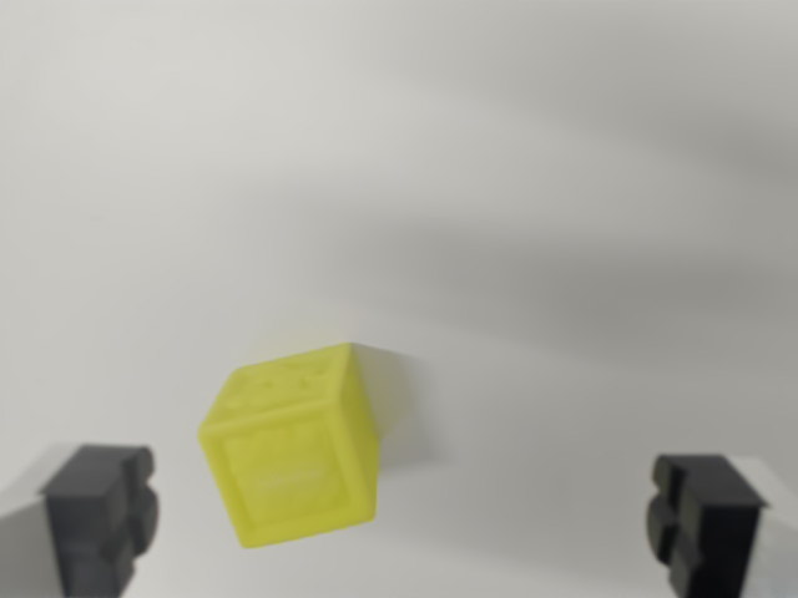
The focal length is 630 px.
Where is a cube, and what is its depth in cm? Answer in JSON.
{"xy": [289, 442], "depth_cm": 23.6}
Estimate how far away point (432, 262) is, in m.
0.266
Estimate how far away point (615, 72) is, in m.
0.244
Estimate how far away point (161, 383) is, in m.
0.281
